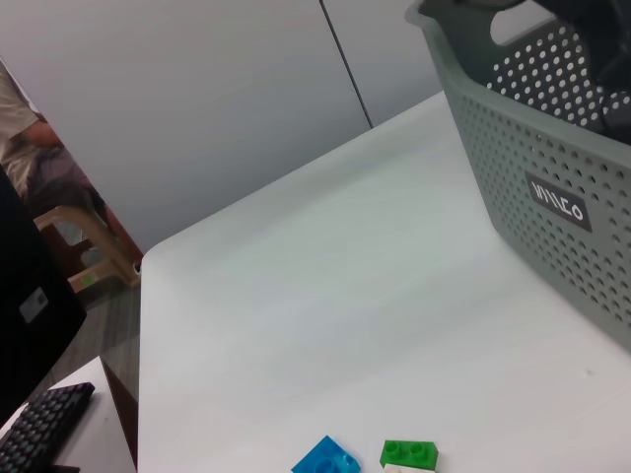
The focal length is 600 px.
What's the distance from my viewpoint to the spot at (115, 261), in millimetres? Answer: 2290 mm
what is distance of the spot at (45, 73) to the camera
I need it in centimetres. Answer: 74.6 cm
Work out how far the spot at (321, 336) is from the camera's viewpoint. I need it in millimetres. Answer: 481 mm
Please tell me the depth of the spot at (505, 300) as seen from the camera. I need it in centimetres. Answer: 42.7 cm
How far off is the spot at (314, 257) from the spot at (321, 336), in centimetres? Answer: 11.8 cm
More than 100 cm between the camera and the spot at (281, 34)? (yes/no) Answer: no
